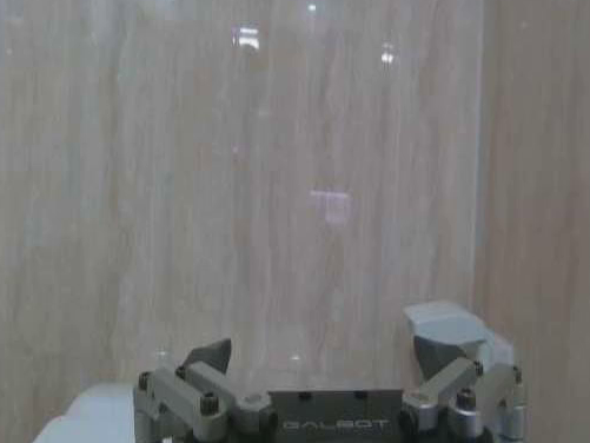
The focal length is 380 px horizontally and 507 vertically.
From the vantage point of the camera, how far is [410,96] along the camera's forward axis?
2.453 feet

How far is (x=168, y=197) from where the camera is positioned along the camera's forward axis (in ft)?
2.411

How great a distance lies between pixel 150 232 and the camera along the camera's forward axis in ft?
2.409

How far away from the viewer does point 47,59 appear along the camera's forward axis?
0.745 meters

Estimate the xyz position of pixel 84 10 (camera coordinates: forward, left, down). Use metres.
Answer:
(0.746, 0.402, -0.302)

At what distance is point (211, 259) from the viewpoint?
0.731m

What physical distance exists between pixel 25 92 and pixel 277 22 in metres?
0.490

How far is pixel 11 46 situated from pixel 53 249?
0.983ft

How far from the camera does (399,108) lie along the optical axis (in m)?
0.746

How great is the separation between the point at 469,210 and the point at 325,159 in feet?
0.959

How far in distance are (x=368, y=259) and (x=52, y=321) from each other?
1.995ft

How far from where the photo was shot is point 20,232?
2.430ft

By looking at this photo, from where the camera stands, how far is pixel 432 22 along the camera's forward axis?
0.754 meters

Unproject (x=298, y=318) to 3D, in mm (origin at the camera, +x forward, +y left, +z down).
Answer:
(726, -7, 139)

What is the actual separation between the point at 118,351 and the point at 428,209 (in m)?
0.629

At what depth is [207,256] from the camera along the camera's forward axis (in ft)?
2.399

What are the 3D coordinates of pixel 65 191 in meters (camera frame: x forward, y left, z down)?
(0.739, 0.436, -0.043)

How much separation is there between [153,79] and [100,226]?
23.4cm
